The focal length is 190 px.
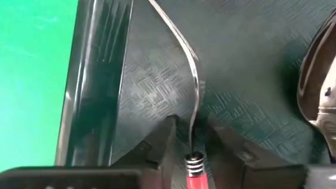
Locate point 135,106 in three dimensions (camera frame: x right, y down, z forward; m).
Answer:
(-0.020, 0.007, 0.118)

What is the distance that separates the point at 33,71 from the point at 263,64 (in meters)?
0.147

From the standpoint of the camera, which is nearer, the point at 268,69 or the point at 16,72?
the point at 268,69

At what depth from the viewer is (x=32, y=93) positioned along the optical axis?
13.3cm

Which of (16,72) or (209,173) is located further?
(16,72)

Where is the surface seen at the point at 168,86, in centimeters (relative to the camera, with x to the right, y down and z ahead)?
(0.0, -0.5, 11.7)

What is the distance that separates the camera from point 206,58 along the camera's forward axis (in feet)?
0.369

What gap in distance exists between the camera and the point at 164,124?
0.092m

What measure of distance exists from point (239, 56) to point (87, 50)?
0.089 metres

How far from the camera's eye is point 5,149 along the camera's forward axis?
0.132 metres

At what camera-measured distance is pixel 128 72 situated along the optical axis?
0.391ft

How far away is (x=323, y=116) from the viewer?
0.314 feet

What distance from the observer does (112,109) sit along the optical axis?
0.415ft

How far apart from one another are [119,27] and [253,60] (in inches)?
3.34

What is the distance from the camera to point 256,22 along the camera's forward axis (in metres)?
0.109

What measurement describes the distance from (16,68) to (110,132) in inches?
3.10

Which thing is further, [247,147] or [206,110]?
[206,110]
